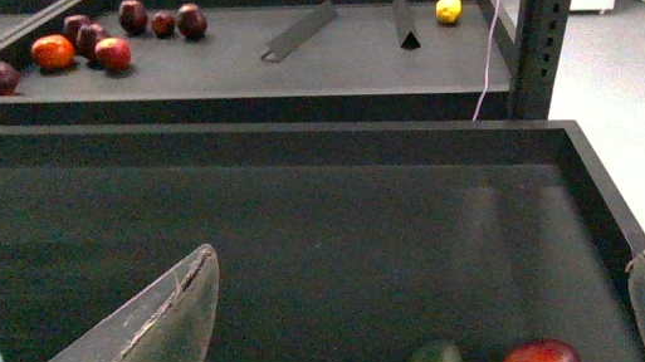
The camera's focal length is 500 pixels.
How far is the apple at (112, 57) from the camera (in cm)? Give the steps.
True size ≈ 7.5 cm
Edges: (112, 38), (112, 71)
Size in pixels = 71 - 38 = 33 px
Depth = focal length × true size / size in pixels = 500 × 7.5 / 33 = 113.6 cm
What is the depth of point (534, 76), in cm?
77.5
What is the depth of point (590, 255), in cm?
65.4
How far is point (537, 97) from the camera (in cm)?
79.7
